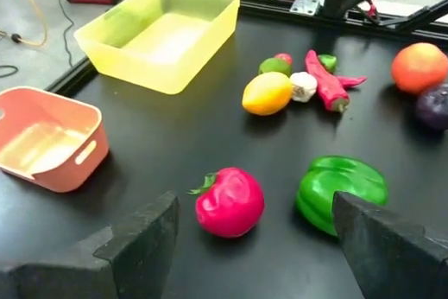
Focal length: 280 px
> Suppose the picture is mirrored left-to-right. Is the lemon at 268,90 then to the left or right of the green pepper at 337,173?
right
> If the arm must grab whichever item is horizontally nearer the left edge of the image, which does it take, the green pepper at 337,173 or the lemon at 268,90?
the lemon
